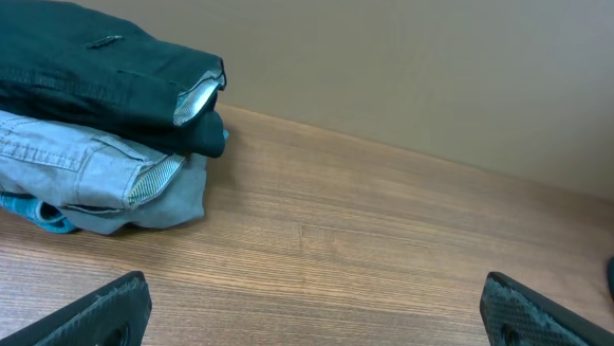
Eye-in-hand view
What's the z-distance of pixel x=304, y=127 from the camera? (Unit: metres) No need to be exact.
0.61 metres.
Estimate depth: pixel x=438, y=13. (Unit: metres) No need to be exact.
Looks like 0.53 metres.
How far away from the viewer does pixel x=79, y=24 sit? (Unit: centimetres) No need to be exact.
I'd estimate 35 centimetres.
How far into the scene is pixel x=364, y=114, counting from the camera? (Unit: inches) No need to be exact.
I'd estimate 25 inches.
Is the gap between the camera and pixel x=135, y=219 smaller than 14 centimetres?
No
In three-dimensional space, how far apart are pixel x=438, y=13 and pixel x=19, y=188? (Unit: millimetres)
About 566 millimetres.
